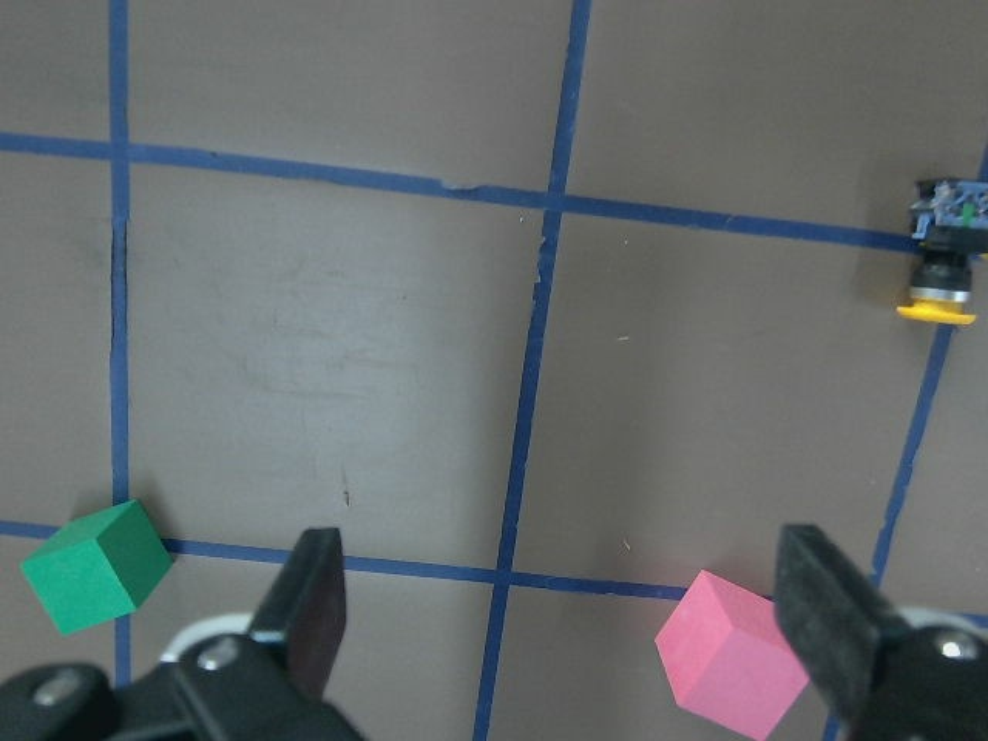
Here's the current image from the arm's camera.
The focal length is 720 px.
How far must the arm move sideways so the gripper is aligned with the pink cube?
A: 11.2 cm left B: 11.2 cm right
B
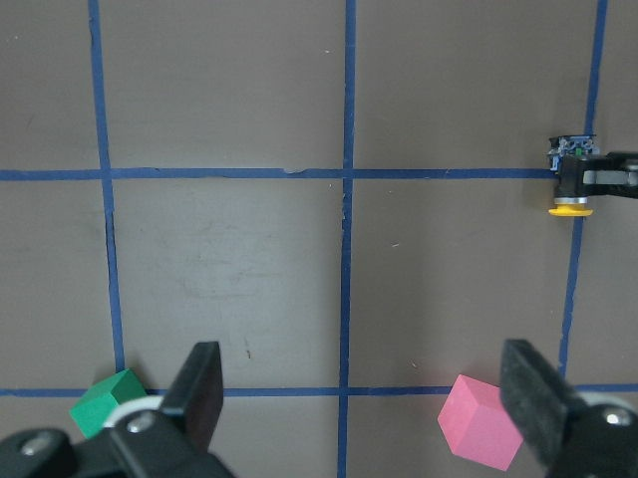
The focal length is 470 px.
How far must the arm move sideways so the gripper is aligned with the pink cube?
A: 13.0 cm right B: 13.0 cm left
A
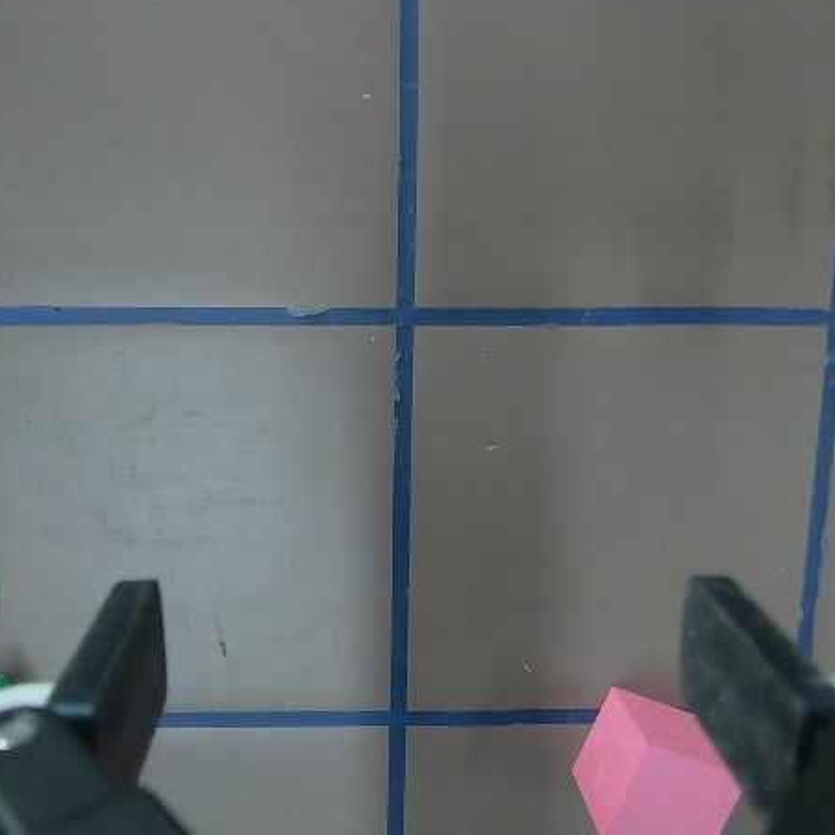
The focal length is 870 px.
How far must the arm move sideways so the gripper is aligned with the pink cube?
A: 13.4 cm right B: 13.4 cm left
A
